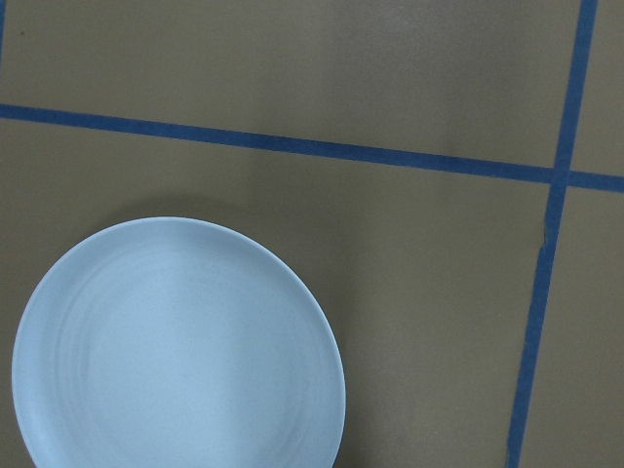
The estimated depth of pixel (567, 426) from the camera is 29cm.
The camera sees pixel (402, 350) at a depth of 30cm.
From the viewpoint of this photo, pixel (17, 65) is 32cm away.
Pixel (170, 344) is at a depth of 32cm.
